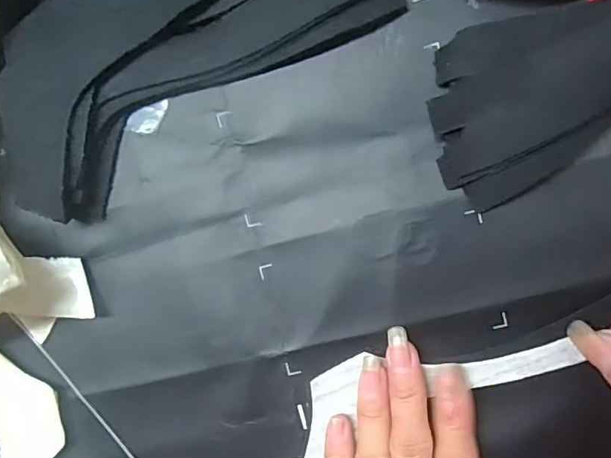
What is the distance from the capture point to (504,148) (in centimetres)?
20.4

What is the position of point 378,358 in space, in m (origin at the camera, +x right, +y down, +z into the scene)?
(0.033, 0.058, 0.222)

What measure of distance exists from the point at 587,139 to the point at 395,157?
7.6 centimetres

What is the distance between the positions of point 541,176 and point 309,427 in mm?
150

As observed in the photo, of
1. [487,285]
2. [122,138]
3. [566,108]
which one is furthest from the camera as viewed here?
[122,138]

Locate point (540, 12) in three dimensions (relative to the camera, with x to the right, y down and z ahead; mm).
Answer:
(94, -85, 209)

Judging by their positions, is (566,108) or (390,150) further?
(390,150)

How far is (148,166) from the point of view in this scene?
0.243 m

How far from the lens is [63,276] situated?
0.251 m

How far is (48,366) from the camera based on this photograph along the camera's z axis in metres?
0.260

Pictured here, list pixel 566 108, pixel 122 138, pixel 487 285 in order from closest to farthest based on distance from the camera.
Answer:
1. pixel 566 108
2. pixel 487 285
3. pixel 122 138

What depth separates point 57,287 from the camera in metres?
0.251

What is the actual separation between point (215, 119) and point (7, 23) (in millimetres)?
101

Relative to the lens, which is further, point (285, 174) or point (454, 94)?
point (285, 174)

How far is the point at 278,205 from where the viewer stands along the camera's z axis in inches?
9.36

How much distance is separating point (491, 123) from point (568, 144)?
31 mm

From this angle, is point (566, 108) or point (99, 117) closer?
point (566, 108)

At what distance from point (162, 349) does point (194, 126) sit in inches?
4.20

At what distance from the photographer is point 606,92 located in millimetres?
195

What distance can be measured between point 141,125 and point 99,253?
6.5cm

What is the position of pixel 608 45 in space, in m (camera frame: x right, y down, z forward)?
(0.115, -0.069, 0.197)

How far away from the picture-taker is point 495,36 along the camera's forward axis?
21.0cm

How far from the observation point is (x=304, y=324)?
236mm
